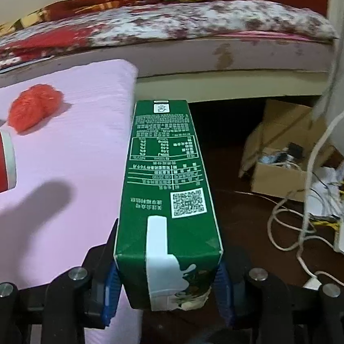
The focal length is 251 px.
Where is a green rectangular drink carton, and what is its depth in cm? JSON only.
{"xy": [170, 182], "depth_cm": 10.9}
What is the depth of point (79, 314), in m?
0.063
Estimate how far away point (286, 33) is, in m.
0.644
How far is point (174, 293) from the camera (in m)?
0.096
